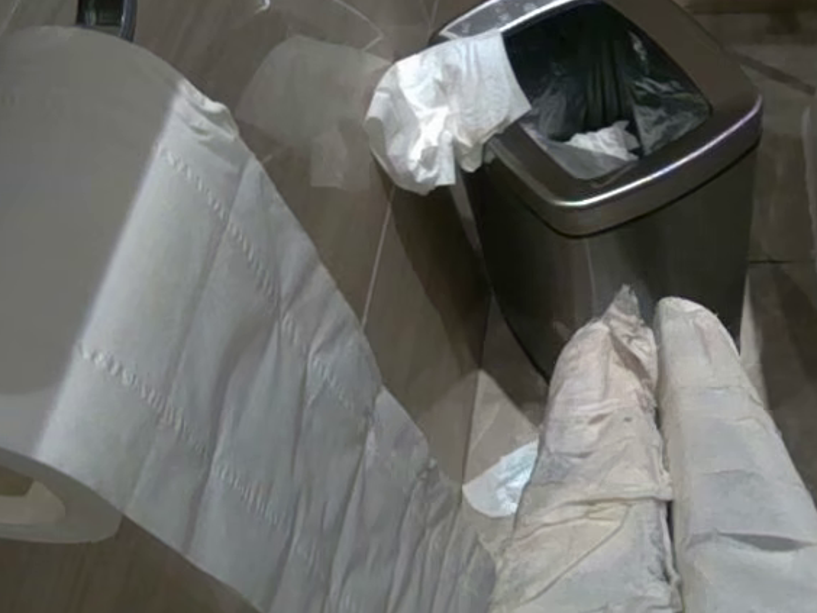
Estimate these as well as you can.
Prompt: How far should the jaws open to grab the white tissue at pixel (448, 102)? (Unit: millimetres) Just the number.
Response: 104

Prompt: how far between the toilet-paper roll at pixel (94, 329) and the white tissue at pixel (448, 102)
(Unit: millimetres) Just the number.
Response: 484

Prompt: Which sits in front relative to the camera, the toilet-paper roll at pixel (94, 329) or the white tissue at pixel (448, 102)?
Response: toilet-paper roll

